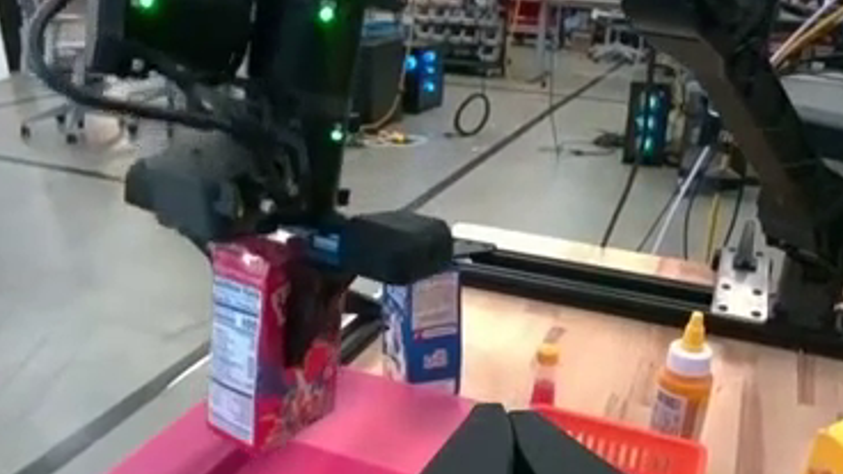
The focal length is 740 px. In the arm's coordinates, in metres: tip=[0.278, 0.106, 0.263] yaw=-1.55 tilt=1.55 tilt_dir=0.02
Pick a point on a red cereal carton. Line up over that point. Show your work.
Red cereal carton: pixel (264, 349)
Spot straight below the gripper: below the image
Gap right in the image ≈ -0.104 m
Gap up in the image ≈ 0.283 m
Image right, in the arm's axes = (cos(yaw), sin(yaw)) = (cos(-1.55), sin(-1.55)) = (0.021, -1.000)
Image up, in the arm's axes = (-sin(yaw), cos(yaw)) = (1.000, 0.021)
Move = gap right × image right + gap up × image up = -0.104 × (0.021, -1.000) + 0.283 × (1.000, 0.021) = (0.281, 0.110) m
New position = tip + move = (0.278, 0.106) + (0.281, 0.110) = (0.559, 0.216) m
Length of the move = √(0.281² + 0.110²) = 0.302 m
Lined up already (within 0.02 m)? 0.302 ≥ 0.02, so no
